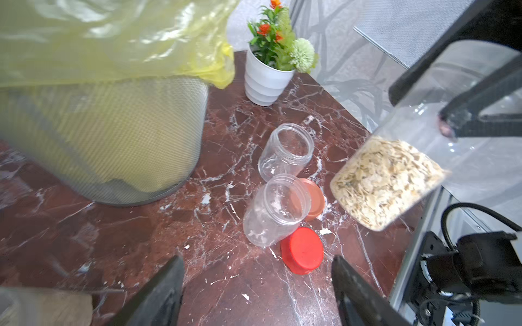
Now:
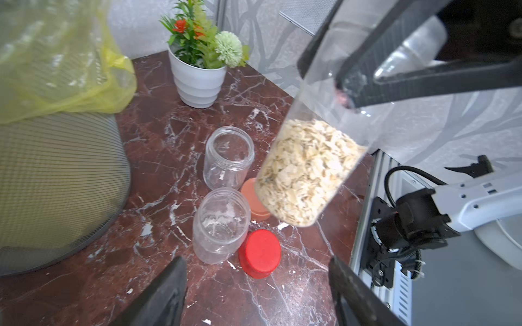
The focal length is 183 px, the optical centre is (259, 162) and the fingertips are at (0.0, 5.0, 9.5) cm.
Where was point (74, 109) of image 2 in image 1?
[205, 76]
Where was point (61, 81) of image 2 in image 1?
[205, 53]
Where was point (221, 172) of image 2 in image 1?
[273, 166]
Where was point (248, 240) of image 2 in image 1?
[293, 234]
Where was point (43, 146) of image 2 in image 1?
[172, 101]
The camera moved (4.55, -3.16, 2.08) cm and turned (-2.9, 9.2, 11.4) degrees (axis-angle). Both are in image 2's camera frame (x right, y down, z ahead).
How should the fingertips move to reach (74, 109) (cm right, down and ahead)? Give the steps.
In image 1: (205, 76)
Lens distortion: small
Corrected for the turn = (205, 76) rotated by (2.9, -9.2, -11.4) degrees = (150, 74)
Parallax in x = 150 − 74 = 76 px
Pixels from centre = 150 − 259 = -109 px
Depth = (focal length × move right − pixels from centre × move ahead) / parallax = (183 × 4.55 − (-109) × 2.08) / 76 = (832.65 − (-226.72)) / 76 = 1059.37 / 76 = 13.9 cm
Right of the camera ≈ -14.1 cm
Down from the camera ≈ -3.8 cm
From the fingertips = (right, down, depth) − fingertips = (-14.1, -3.8, 13.9) − (0.0, 5.0, 9.5) = (-14.1, -8.8, 4.4) cm
Between the fingers? no
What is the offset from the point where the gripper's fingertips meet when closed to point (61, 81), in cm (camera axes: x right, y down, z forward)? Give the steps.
In image 1: (205, 53)
Lens distortion: small
Corrected for the turn = (205, 53) rotated by (2.9, -9.2, -11.4) degrees = (144, 49)
Parallax in x = 144 − 61 = 83 px
Pixels from centre = 144 − 259 = -115 px
Depth = (focal length × move right − pixels from centre × move ahead) / parallax = (183 × 4.55 − (-115) × 2.08) / 83 = (832.65 − (-239.2)) / 83 = 1071.85 / 83 = 12.9 cm
Right of the camera ≈ -14.0 cm
Down from the camera ≈ -5.4 cm
From the fingertips = (right, down, depth) − fingertips = (-14.0, -5.4, 12.9) − (0.0, 5.0, 9.5) = (-14.0, -10.4, 3.4) cm
Between the fingers? no
